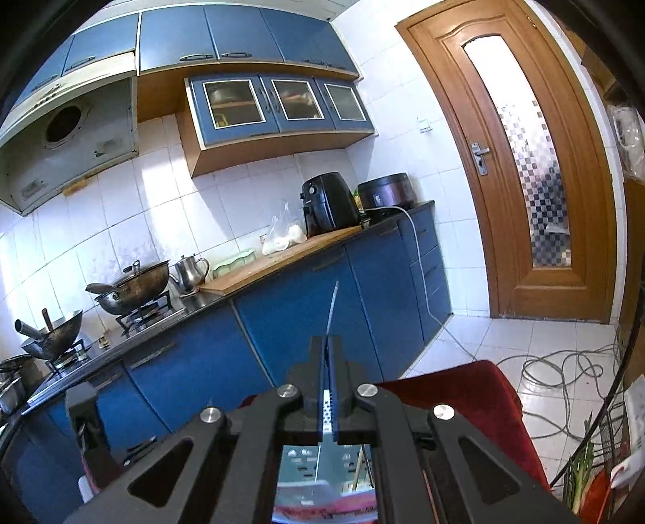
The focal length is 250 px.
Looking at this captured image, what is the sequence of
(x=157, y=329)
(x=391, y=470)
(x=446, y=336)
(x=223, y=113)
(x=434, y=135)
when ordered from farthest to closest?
1. (x=446, y=336)
2. (x=434, y=135)
3. (x=223, y=113)
4. (x=157, y=329)
5. (x=391, y=470)

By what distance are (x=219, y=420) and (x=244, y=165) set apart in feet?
4.463

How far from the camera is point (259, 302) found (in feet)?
2.380

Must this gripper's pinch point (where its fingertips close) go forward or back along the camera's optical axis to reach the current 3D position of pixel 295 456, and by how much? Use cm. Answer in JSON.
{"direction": "forward", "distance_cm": 10.7}

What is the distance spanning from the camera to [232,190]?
1151 mm

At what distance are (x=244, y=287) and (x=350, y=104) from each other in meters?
1.298

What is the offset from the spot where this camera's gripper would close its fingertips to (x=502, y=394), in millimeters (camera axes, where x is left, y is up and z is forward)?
(-291, -151, 164)

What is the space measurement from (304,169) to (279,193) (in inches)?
9.58

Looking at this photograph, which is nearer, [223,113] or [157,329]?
[157,329]

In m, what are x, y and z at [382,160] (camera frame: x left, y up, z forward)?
(-0.388, 0.781, 1.451)

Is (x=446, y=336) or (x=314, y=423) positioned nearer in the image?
(x=314, y=423)

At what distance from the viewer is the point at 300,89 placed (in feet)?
3.361

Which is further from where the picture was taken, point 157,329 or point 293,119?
point 293,119

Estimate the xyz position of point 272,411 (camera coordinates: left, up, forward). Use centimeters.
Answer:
(1.6, -4.1, 6.8)

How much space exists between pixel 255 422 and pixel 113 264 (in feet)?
3.879

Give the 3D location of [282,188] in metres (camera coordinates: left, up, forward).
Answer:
(0.231, 0.520, 1.324)

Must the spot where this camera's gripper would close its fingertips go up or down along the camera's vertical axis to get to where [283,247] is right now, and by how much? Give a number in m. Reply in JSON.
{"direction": "up", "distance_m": 0.174}

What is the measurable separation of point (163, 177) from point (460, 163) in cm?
153.2

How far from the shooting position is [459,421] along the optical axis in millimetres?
60

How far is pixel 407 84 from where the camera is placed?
1.049 meters

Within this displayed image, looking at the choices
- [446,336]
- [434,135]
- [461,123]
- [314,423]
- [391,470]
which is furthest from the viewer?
[446,336]

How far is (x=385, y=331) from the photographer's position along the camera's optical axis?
1080mm

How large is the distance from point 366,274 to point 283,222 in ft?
1.439

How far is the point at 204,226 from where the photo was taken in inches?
42.33

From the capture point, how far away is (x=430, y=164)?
1.229 meters

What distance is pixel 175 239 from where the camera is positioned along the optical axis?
99.0cm

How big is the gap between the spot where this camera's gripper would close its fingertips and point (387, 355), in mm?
1064
